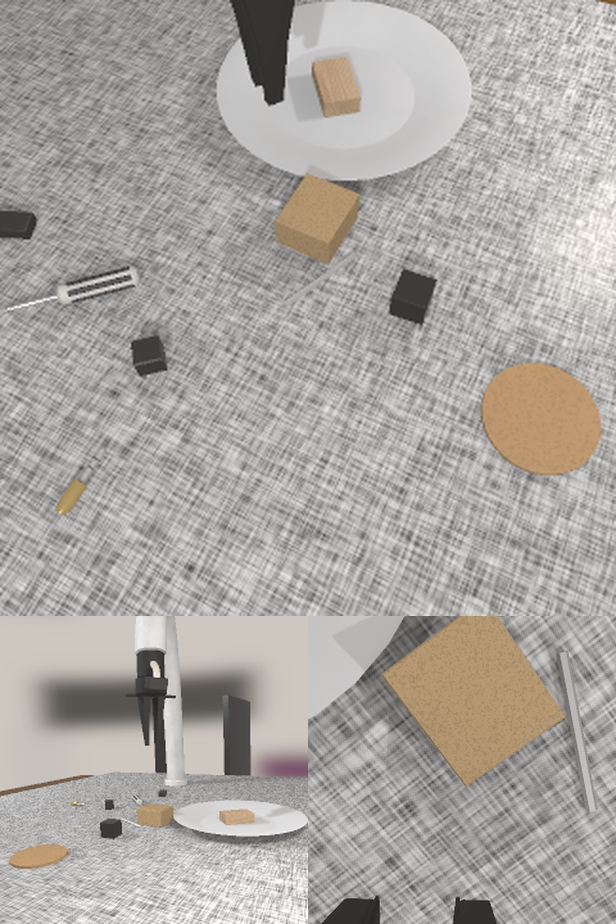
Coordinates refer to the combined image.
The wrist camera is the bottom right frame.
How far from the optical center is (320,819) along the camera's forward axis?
303 mm

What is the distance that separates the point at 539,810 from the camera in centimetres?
29.9

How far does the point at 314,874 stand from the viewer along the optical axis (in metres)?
0.311

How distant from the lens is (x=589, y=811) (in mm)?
294

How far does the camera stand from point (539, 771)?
0.294 meters

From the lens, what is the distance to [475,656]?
24.5 cm

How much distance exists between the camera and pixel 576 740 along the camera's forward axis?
28.5 centimetres

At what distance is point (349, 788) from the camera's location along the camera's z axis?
0.979 ft

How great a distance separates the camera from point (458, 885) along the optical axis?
1.021 feet
